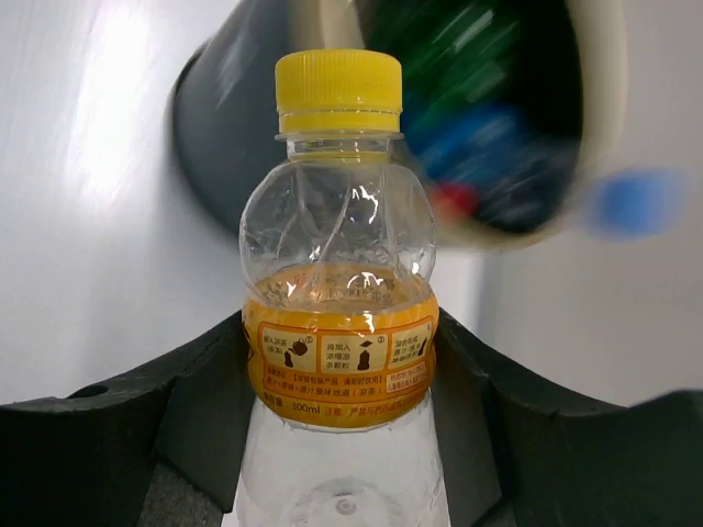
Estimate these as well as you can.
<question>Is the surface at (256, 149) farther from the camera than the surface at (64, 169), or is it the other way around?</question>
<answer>The surface at (64, 169).</answer>
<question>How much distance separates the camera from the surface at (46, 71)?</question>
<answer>322 mm.</answer>
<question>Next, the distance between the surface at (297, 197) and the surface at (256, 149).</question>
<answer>183 mm.</answer>
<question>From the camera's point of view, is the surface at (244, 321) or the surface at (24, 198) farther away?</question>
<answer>The surface at (24, 198).</answer>
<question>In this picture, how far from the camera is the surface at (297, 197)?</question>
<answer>109 mm.</answer>
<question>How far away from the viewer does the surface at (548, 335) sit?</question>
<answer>564 mm.</answer>
